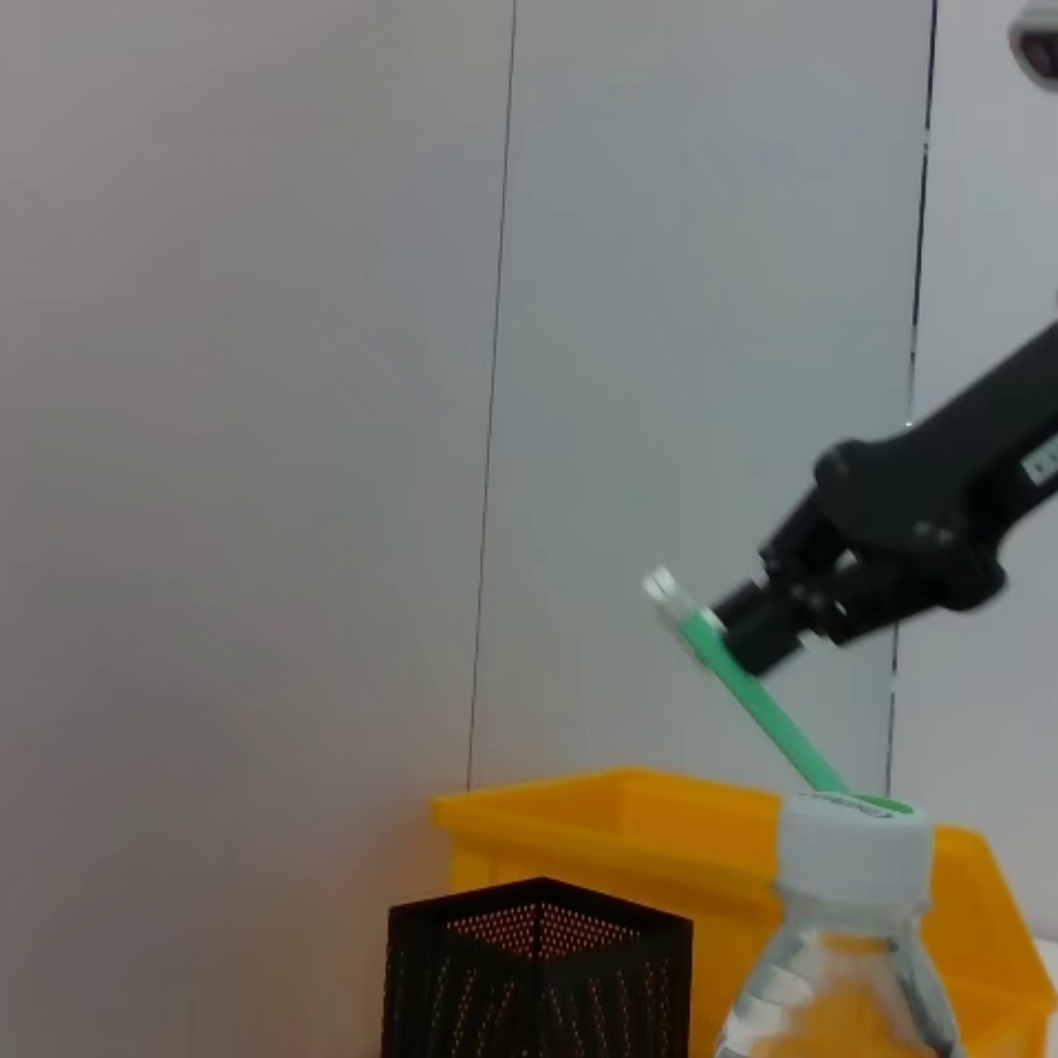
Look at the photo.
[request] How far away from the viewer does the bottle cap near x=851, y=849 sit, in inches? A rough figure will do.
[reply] Roughly 11 in
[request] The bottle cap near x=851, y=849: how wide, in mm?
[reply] Roughly 22 mm
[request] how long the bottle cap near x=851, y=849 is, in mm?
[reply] Roughly 31 mm
